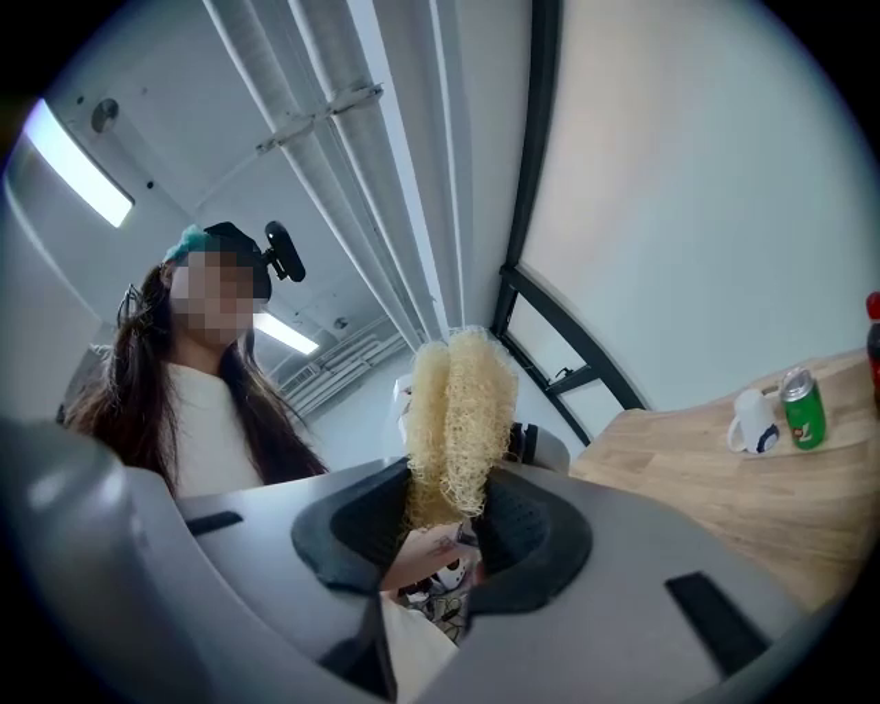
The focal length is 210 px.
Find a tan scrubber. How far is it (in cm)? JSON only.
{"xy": [462, 402], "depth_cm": 9.6}
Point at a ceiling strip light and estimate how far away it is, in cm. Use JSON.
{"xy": [285, 333], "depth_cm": 184.0}
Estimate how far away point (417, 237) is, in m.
1.026
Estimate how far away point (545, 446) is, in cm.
12.0
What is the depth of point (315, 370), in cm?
274.8
